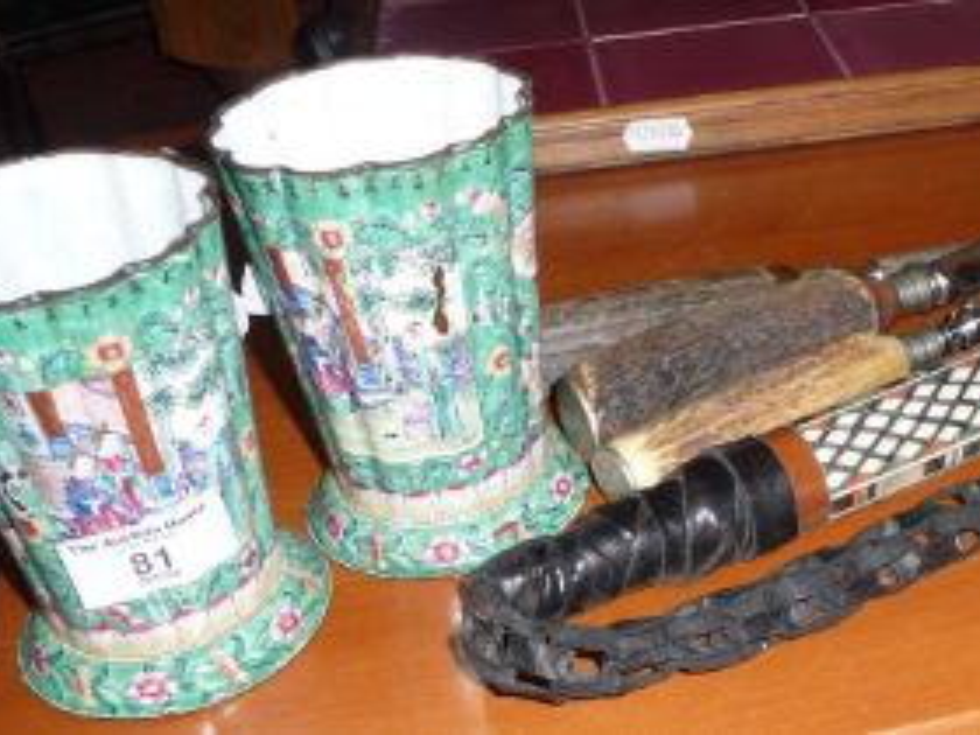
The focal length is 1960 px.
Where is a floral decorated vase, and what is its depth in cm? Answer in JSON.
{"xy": [407, 302], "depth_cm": 46.8}
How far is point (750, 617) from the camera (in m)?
0.501
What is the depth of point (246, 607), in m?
0.496
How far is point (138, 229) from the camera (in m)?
0.481
